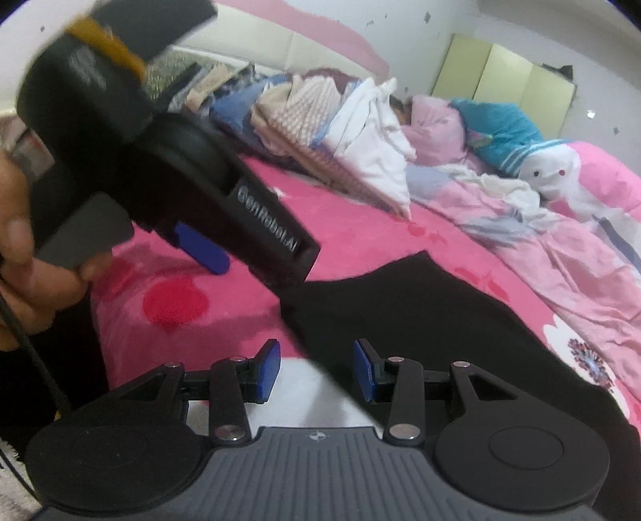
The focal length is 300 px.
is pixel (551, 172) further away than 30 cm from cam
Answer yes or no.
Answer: yes
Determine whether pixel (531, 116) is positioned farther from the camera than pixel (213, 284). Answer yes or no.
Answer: yes
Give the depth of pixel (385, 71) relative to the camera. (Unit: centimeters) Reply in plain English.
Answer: The distance between the lens and pixel (385, 71) is 140 cm.
